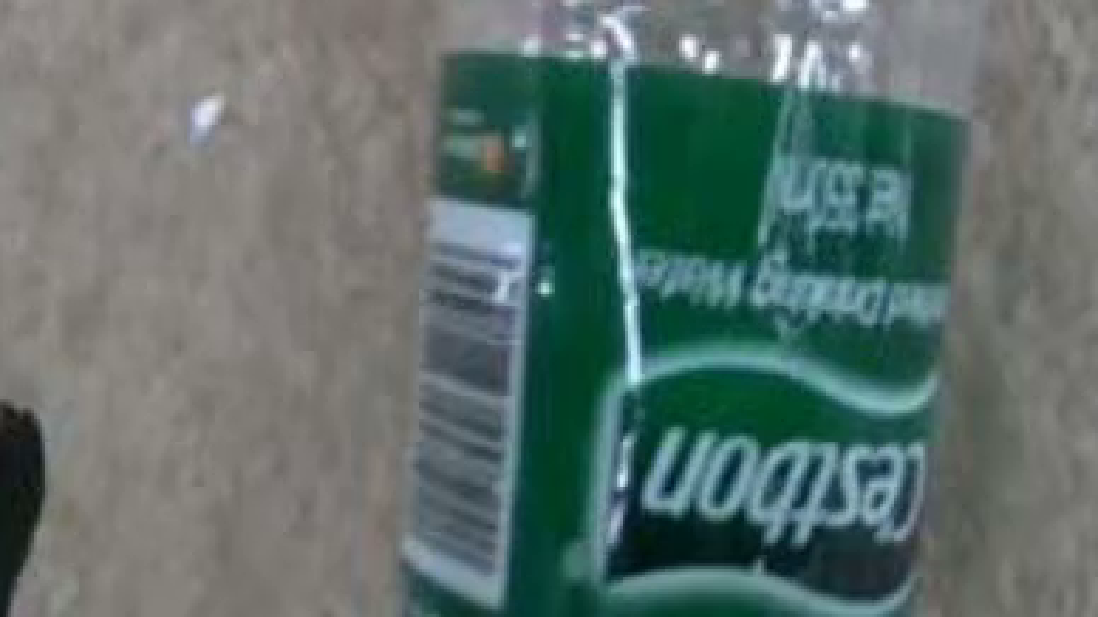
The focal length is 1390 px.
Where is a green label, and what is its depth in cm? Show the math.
Location: (689, 270)
Edge pixels: (419, 398), (929, 448)
Apparent size = √((929 - 419)² + (448 - 398)²) = 512 px
Physical size ≈ 5.4 cm
Depth = focal length × physical size / apparent size = 1390 × 5.4 / 512 = 14.7 cm
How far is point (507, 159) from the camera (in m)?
0.142
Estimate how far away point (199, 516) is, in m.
0.218
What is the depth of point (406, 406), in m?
0.207
